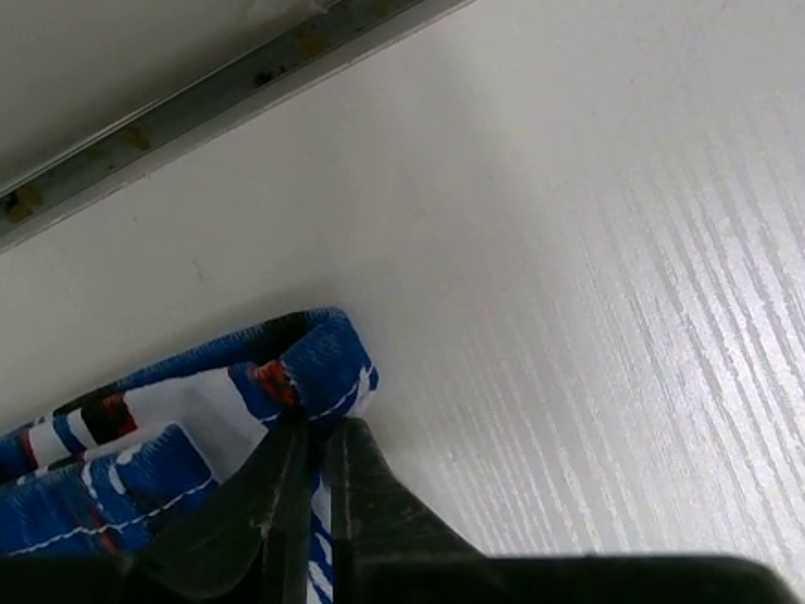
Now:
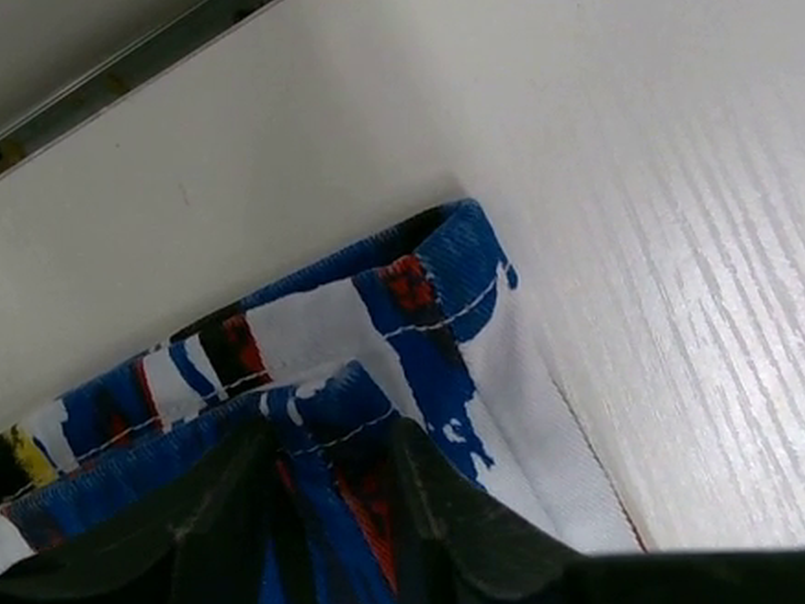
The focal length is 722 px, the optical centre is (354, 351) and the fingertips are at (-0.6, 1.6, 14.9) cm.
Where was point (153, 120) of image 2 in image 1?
[172, 195]
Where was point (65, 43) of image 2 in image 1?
[87, 104]
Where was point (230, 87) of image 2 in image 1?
[249, 169]
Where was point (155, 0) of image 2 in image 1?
[178, 68]
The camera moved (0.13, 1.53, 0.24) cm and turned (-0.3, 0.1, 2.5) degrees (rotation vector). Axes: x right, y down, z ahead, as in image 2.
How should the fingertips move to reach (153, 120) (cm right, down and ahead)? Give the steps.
In image 1: (172, 195)
Lens distortion: small
Corrected for the turn = (172, 195) rotated by (0.3, -0.1, -2.5) degrees = (164, 199)
Shift in y = 199 - 120 = 79 px
Pixels from centre = 199 - 351 = -152 px
Depth = (focal length × move down - pixels from centre × move ahead) / shift = (722 × 1.53 - (-152) × 0.24) / 79 = (1104.66 - (-36.48)) / 79 = 1141.14 / 79 = 14.4 cm
Right of the camera = (x - centre x) × depth / focal length = (153 - 354) × 14.4 / 722 = -4.0 cm
Down from the camera = (y - centre y) × depth / focal length = (120 - 351) × 14.4 / 722 = -4.6 cm
Offset = (right, down, depth) - fingertips = (-4.0, -4.6, 14.4) - (-0.6, 1.6, 14.9) = (-3.4, -6.2, -0.5) cm
Would closing now pinch that exact spot? no
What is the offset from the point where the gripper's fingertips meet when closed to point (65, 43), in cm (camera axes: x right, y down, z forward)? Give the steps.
In image 1: (87, 104)
Lens distortion: small
Corrected for the turn = (87, 104) rotated by (0.3, -0.1, -2.5) degrees = (74, 112)
Shift in y = 112 - 43 = 69 px
Pixels from centre = 112 - 351 = -239 px
Depth = (focal length × move down - pixels from centre × move ahead) / shift = (722 × 1.53 - (-239) × 0.24) / 69 = (1104.66 - (-57.36)) / 69 = 1162.02 / 69 = 16.8 cm
Right of the camera ≈ -6.8 cm
Down from the camera ≈ -7.3 cm
Offset = (right, down, depth) - fingertips = (-6.8, -7.3, 16.8) - (-0.6, 1.6, 14.9) = (-6.2, -8.9, 1.9) cm
Would closing now pinch that exact spot? no
